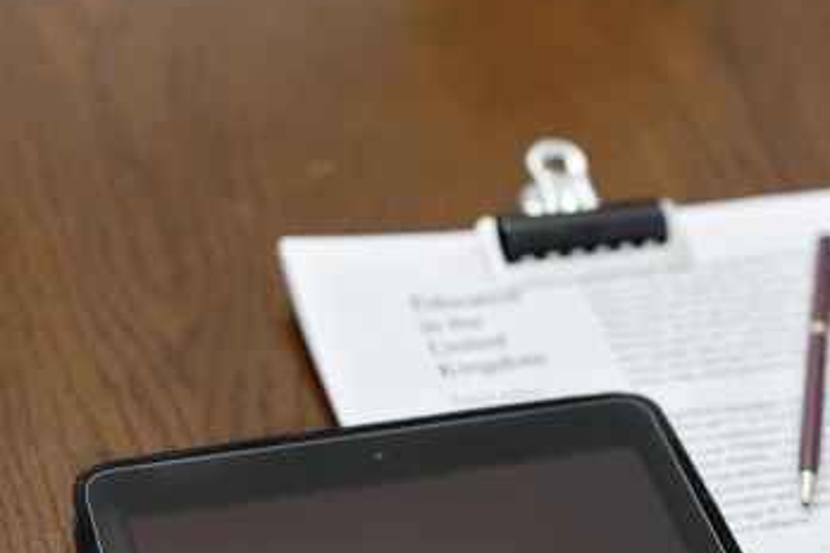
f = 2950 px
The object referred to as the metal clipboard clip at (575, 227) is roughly 6.6 centimetres long.
